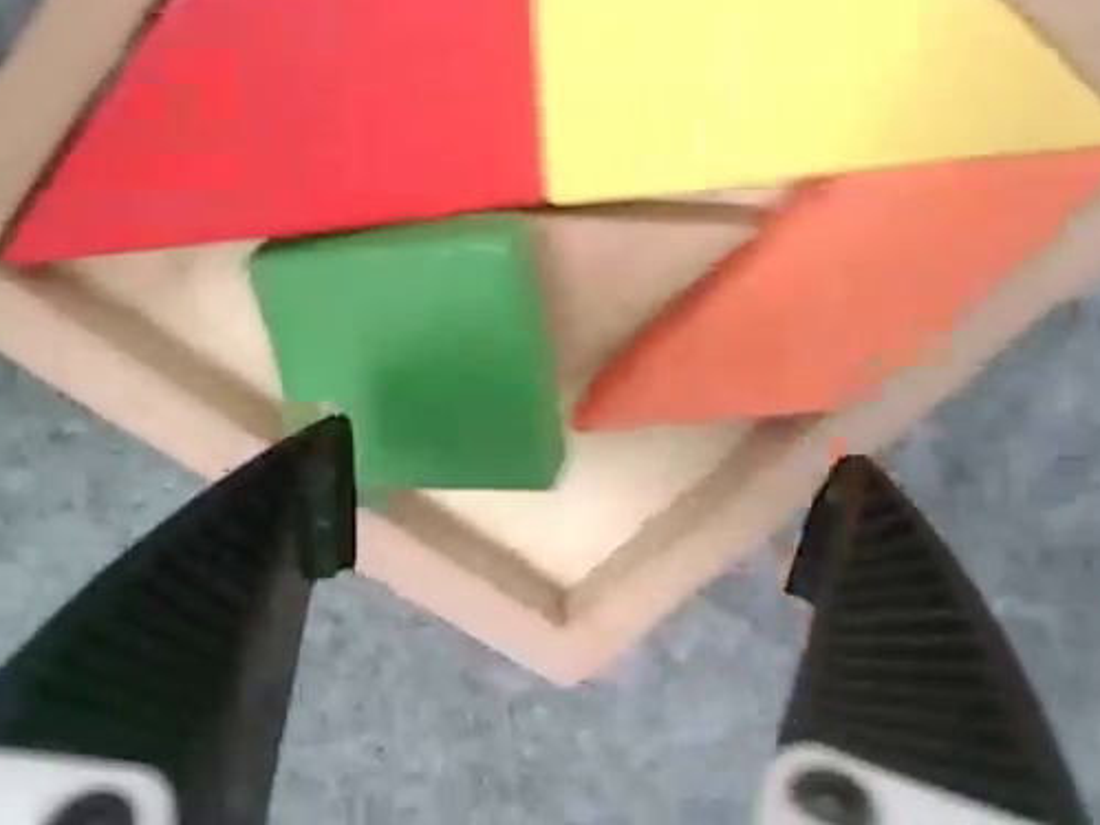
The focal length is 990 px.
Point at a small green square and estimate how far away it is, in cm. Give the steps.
Location: (413, 349)
Edges: (281, 384), (554, 345)
Span in pixels = √((554 − 281)² + (384 − 345)²) = 276 px
Physical span ≈ 3.8 cm
Distance from the camera = focal length × physical span ÷ span in pixels = 990 × 3.8 ÷ 276 = 13.6 cm
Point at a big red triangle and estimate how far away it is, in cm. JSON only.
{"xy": [338, 56], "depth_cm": 11.8}
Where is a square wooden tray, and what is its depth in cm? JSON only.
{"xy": [73, 345], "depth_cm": 13.9}
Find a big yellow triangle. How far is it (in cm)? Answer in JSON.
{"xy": [755, 12], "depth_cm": 11.5}
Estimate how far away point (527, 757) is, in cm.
18.4
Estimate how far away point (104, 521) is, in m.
0.16
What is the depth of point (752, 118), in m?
0.12
